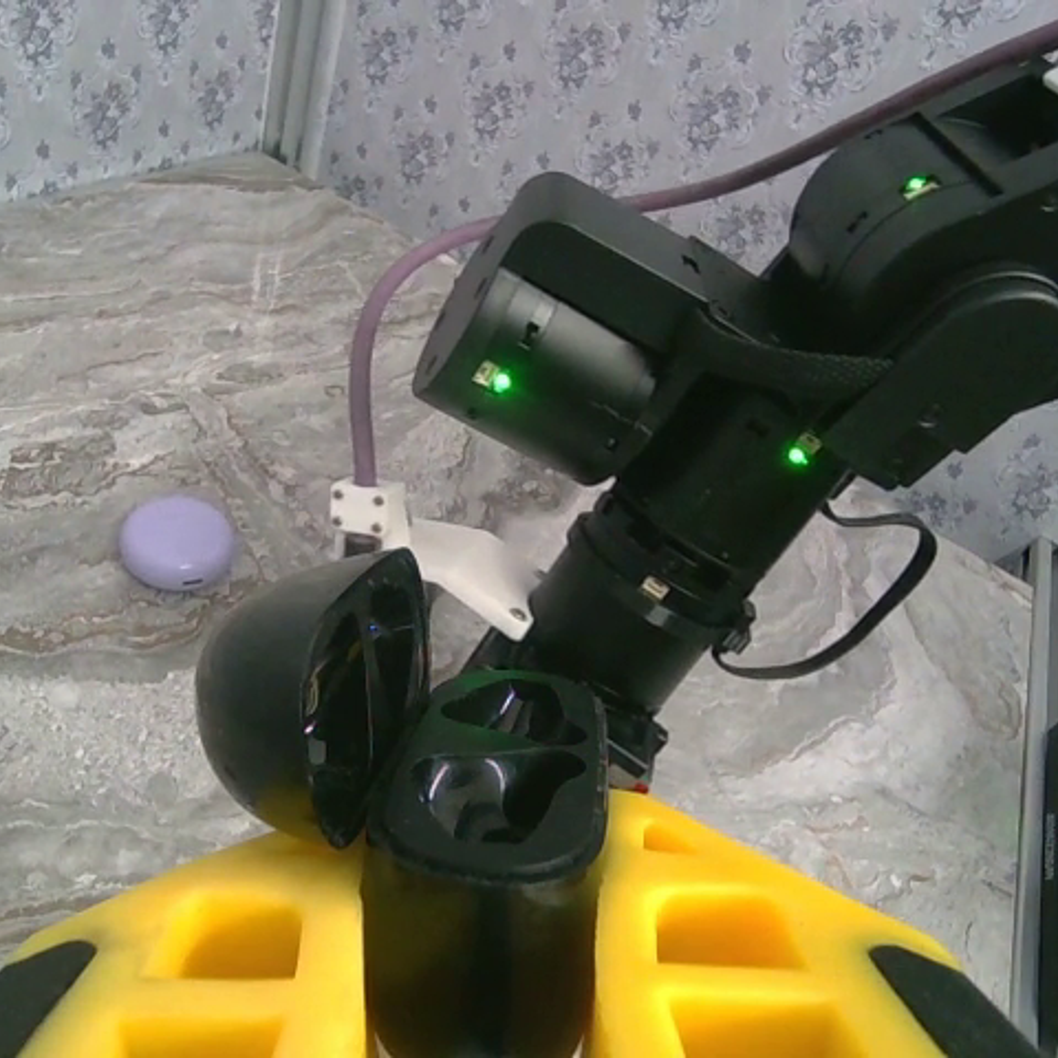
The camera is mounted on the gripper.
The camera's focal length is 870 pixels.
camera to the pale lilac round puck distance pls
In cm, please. 38.2 cm
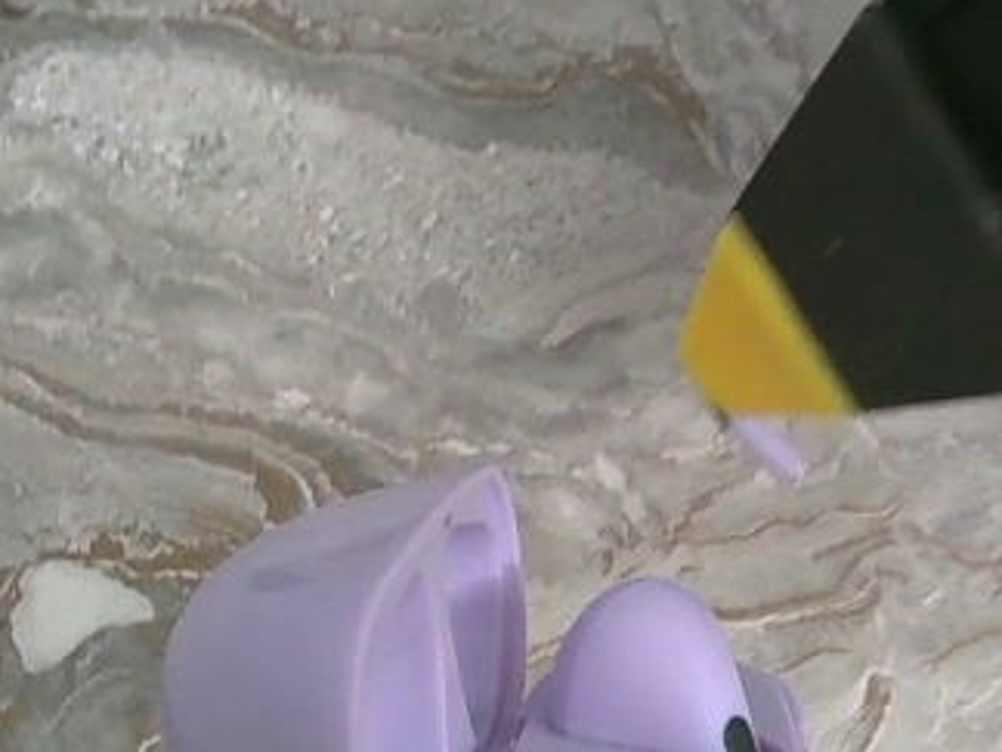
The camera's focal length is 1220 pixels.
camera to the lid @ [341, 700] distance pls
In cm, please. 5.6 cm
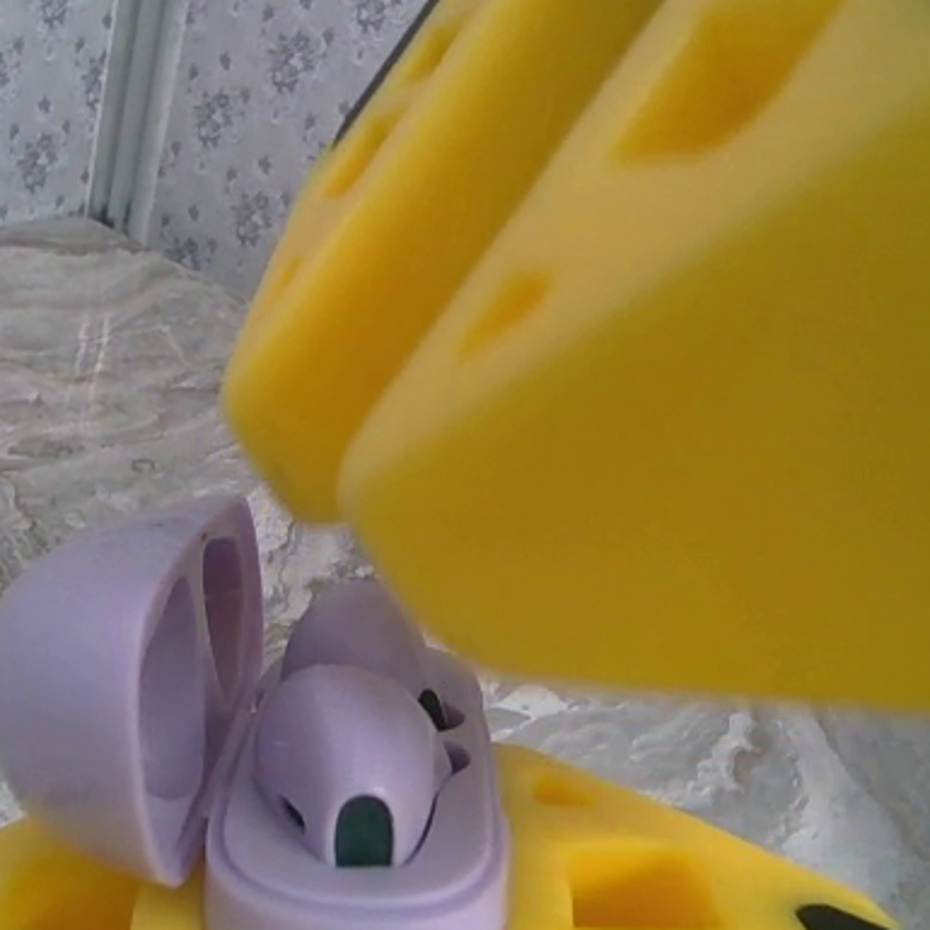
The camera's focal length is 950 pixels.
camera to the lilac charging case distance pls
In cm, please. 5.6 cm
